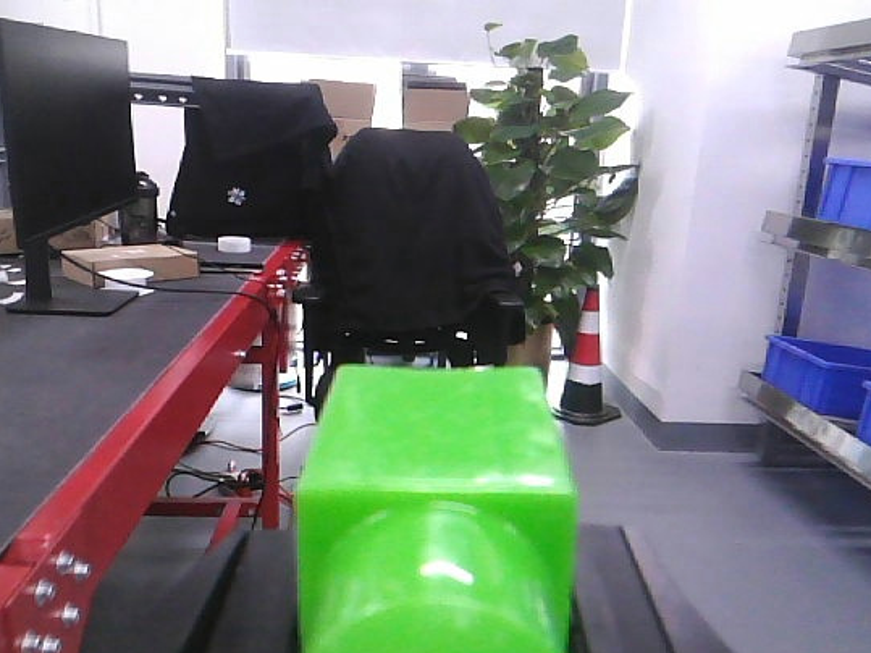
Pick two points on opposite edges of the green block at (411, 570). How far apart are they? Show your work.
Physical size: about 3.1 cm
Opposite edges: (297, 570), (573, 572)
Apparent size = sqrt((573 - 297)^2 + (572 - 570)^2) = 276 px
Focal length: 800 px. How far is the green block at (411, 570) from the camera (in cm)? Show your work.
Distance from the camera = focal length * physical size / apparent size = 800 * 3.1 / 276 = 9.0 cm
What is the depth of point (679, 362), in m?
2.810
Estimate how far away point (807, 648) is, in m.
1.825
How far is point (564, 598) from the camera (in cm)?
8.9
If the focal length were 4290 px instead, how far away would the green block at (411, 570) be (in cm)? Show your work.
Distance from the camera = focal length * physical size / apparent size = 4290 * 3.1 / 276 = 48.2 cm
